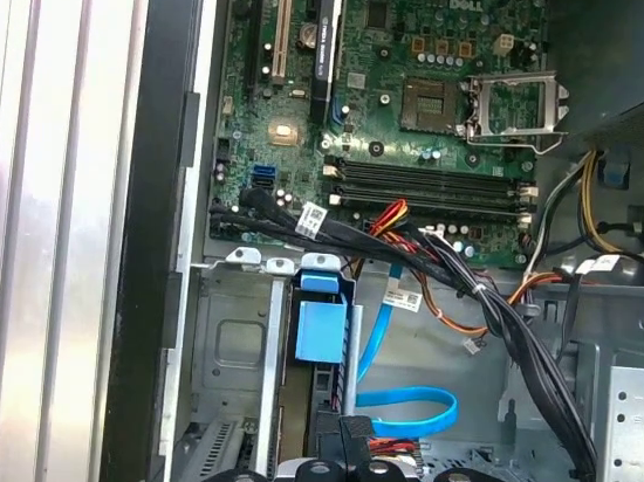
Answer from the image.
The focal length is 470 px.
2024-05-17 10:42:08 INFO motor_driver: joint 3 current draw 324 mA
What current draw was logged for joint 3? 324 mA
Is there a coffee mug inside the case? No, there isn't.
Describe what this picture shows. It shows the inside of an open desktop computer case, with a green circuit board, bundled black cables, a blue cable and a blue plastic piece in a metal bay.
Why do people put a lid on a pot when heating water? A lid keeps heat and steam in, so the water boils sooner.
Hey, which is nearer the camera, the point at 321,330 or the point at 361,129? point at 321,330
Give me the range from the camera to the point at 169,229. Use cm. 18.7
From the camera's point of view, which is nearer: the point at 457,50 or the point at 579,454? point at 579,454
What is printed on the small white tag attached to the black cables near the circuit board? A square black code
